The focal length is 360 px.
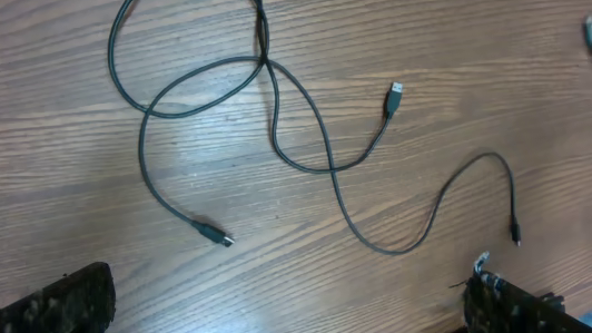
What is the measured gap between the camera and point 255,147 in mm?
406

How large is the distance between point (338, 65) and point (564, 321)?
0.397 meters

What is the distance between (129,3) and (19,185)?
204 millimetres

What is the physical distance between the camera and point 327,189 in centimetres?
43.7

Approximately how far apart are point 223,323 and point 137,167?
19.4cm

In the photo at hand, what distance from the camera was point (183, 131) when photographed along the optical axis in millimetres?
380

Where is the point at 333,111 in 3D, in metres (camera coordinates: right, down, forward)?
(0.045, -0.066, 0.435)

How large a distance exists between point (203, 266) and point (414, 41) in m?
0.380

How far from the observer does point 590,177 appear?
0.591m

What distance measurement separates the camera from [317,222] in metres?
0.435

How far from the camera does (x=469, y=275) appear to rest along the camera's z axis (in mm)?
516

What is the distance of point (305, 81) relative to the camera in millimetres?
421

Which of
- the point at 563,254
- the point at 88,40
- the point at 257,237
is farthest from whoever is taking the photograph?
the point at 563,254

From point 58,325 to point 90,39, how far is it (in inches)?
13.78

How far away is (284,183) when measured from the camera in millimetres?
419

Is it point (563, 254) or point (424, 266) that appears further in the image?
point (563, 254)

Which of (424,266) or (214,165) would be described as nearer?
(214,165)

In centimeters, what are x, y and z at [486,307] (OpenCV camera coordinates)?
(4.6, 3.4, 8.8)

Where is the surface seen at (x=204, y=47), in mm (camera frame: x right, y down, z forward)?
(-98, -127, 382)

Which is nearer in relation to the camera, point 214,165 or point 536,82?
point 214,165

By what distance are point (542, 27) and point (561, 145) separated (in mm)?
185

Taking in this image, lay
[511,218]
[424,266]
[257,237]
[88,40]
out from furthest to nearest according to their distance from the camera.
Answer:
[511,218] > [424,266] > [257,237] > [88,40]

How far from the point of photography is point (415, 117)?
473 millimetres
